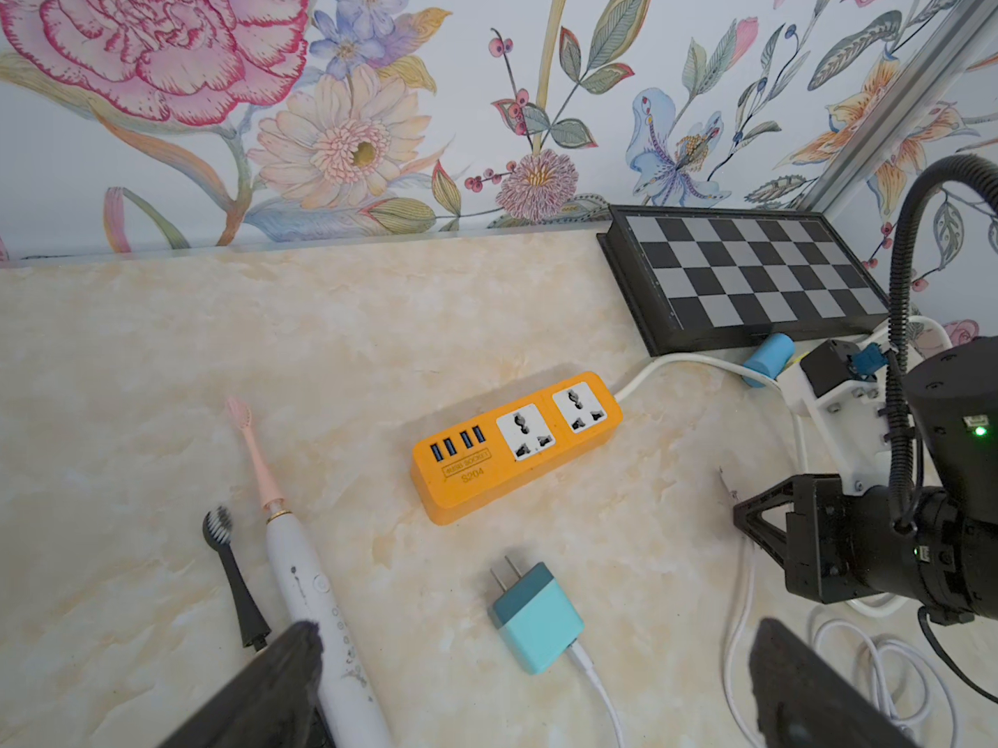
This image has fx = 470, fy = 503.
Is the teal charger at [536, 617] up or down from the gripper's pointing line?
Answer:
down
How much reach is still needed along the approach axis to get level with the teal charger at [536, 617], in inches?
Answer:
about 4.8 inches
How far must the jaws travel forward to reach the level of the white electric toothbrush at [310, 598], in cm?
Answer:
about 11.6 centimeters
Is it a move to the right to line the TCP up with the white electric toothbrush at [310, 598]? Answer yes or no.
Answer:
no
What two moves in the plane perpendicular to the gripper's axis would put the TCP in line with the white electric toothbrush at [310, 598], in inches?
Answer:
4.9 inches left, 4.9 inches down
